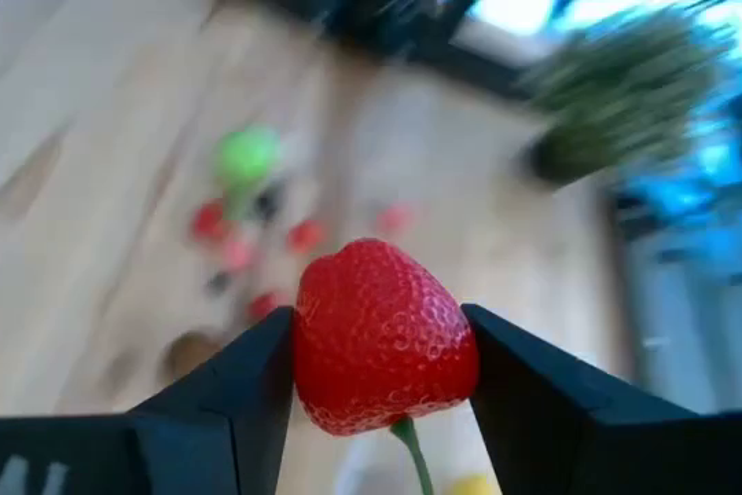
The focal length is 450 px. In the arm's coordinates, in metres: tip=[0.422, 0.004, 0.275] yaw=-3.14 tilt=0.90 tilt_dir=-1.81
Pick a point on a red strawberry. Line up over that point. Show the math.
Red strawberry: pixel (377, 337)
Going straight down, the gripper lands at: (383, 323)
Offset right in the picture ~ -0.009 m
Offset up in the picture ~ -0.010 m
Picture right, in the arm's axes = (cos(yaw), sin(yaw)) = (cos(-3.14), sin(-3.14)) = (-1.000, -0.002)
Picture up, in the arm's axes = (-sin(yaw), cos(yaw)) = (0.002, -1.000)
Move = offset right * picture right + offset up * picture up = -0.009 * (-1.000, -0.002) + (-0.010) * (0.002, -1.000) = (0.009, 0.010) m
Target = tip + move = (0.422, 0.004) + (0.009, 0.010) = (0.431, 0.014) m
Distance to move = sqrt(0.009**2 + 0.010**2) = 0.013 m
Lined up to begin with (within 0.02 m)? 0.013 < 0.02, so yes
